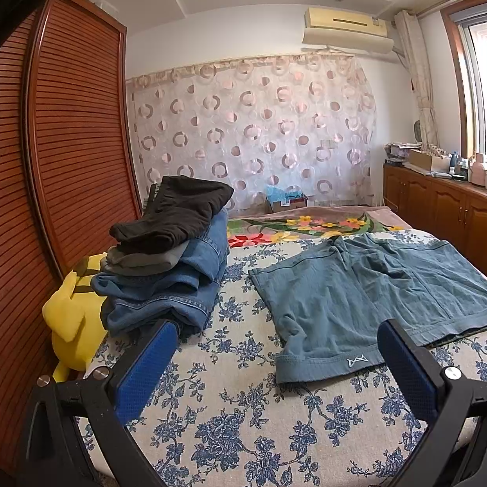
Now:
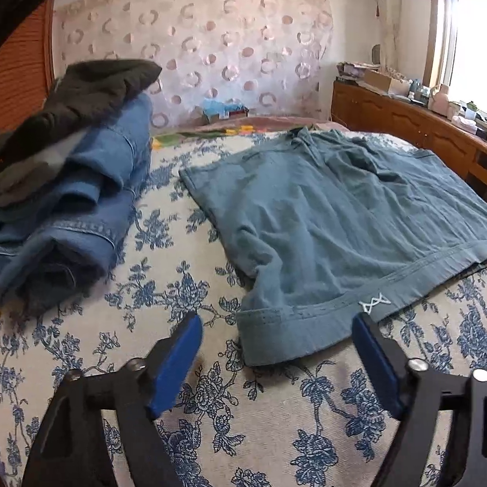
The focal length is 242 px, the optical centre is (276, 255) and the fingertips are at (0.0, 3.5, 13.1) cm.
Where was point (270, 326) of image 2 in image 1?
[291, 364]
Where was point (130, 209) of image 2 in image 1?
[215, 294]
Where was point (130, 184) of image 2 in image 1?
[216, 278]
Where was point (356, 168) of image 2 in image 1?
[371, 270]
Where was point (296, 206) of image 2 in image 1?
[322, 302]
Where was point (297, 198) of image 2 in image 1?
[324, 295]
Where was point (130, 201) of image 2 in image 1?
[215, 289]
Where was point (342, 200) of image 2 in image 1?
[355, 296]
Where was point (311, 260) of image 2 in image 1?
[325, 335]
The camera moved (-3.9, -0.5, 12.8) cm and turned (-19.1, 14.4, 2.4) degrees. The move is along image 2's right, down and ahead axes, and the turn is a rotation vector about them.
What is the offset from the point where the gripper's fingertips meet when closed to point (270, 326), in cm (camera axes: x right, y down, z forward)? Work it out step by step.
Same point in image 1: (291, 364)
Lens distortion: too large to triangulate
Estimated depth: about 12.8 cm
Right of the camera = (x - centre x) * depth / focal length = (270 - 276) * 12.8 / 242 = -0.3 cm
Down from the camera = (y - centre y) * depth / focal length = (326 - 255) * 12.8 / 242 = 3.8 cm
Offset = (right, down, depth) - fingertips = (-0.3, 3.8, 12.8) - (0.0, 3.5, 13.1) = (-0.3, 0.3, -0.3) cm
Is that point where the fingertips would close? yes
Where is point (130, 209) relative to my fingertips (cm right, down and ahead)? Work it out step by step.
Same point in image 1: (215, 294)
Lens distortion: too large to triangulate
Estimated depth: about 20.0 cm
Right of the camera: about -14.1 cm
Down from the camera: about -4.4 cm
Offset = (right, down, depth) - fingertips = (-14.1, -4.4, 20.0) - (0.0, 3.5, 13.1) = (-14.1, -7.9, 6.9) cm
Is that point where the fingertips would close? no
